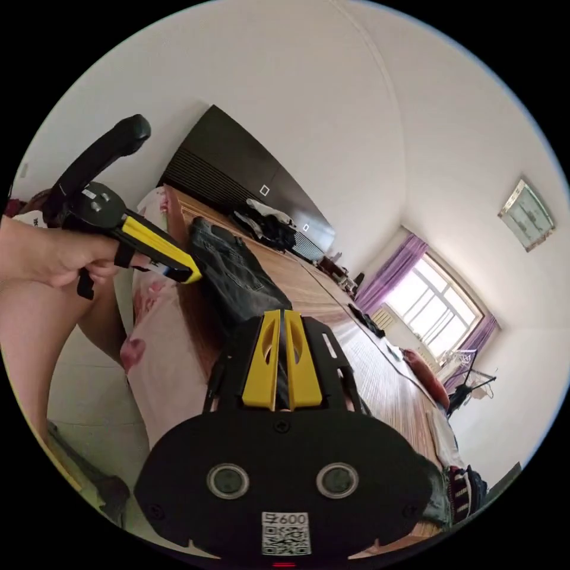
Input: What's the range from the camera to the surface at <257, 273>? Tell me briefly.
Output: Roughly 0.57 metres from the viewpoint.
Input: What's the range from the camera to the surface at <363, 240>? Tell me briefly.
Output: Roughly 3.29 metres from the viewpoint.
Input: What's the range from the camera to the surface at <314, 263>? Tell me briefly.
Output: Roughly 2.55 metres from the viewpoint.
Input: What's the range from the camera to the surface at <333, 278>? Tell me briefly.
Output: Roughly 2.61 metres from the viewpoint.
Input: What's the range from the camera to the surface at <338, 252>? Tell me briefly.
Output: Roughly 3.02 metres from the viewpoint.
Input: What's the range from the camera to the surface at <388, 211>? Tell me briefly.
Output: Roughly 3.03 metres from the viewpoint.
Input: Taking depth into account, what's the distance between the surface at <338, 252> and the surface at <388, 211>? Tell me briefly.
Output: Roughly 1.62 metres in a straight line.
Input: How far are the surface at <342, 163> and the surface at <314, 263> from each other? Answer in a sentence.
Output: The distance is about 1.48 metres.
